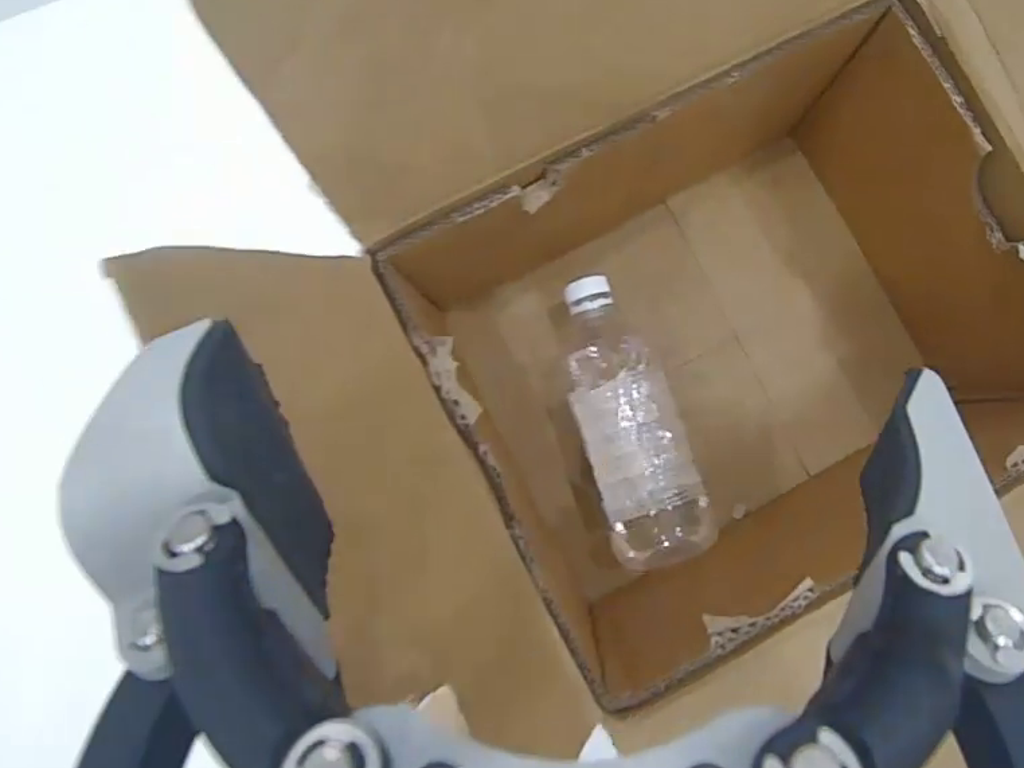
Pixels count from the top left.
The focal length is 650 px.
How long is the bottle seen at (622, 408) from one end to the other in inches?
7.4
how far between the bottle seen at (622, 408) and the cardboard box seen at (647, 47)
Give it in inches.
8.1
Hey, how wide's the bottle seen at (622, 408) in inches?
2.4
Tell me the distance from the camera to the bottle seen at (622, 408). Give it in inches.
15.5
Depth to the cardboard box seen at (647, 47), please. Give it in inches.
10.9
